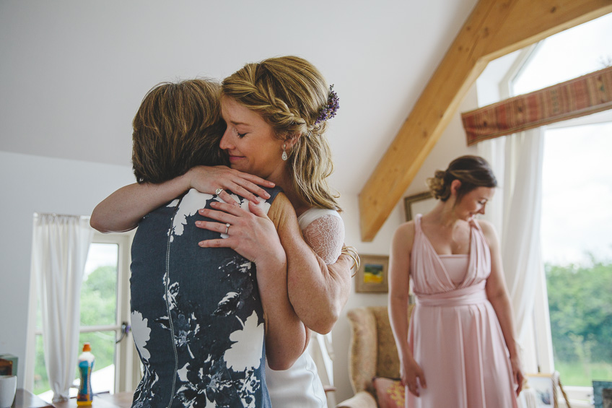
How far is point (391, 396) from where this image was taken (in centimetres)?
354

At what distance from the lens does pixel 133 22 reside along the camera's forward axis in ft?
8.92

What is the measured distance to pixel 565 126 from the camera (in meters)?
3.77

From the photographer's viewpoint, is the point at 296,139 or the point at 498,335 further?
the point at 498,335

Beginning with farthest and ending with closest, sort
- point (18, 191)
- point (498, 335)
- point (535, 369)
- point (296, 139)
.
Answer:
point (535, 369) > point (18, 191) > point (498, 335) > point (296, 139)

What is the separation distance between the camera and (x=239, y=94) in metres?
0.96

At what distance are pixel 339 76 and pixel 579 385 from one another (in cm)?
292

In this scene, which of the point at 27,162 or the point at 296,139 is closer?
the point at 296,139

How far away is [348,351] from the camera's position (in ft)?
14.8

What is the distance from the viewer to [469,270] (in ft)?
7.72

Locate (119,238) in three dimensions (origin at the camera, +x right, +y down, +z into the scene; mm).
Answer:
(-1519, 282, 3959)

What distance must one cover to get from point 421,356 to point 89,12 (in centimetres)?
247

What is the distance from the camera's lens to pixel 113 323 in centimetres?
388

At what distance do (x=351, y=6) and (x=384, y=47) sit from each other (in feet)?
1.64

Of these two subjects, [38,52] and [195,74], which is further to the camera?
[195,74]

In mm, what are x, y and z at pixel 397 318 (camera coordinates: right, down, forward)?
(460, 578, 2449)

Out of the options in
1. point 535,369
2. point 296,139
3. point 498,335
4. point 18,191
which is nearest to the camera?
point 296,139

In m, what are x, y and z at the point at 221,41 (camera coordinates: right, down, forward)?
(-0.53, -1.02, 3.06)

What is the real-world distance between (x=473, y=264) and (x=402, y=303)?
0.40 metres

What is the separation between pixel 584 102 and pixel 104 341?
12.9 feet

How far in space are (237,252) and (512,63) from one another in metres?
4.13

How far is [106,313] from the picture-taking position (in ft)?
12.7

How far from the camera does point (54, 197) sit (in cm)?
315
